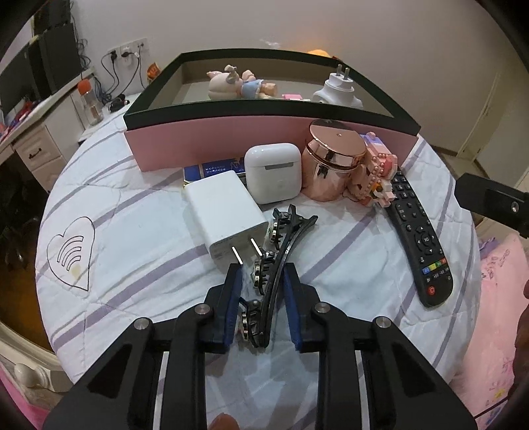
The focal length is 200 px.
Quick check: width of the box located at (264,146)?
4.0 cm.
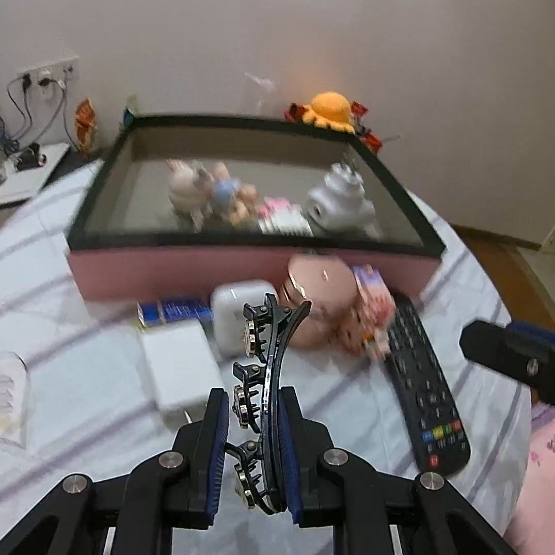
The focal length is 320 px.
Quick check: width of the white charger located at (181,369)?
3.9 cm.
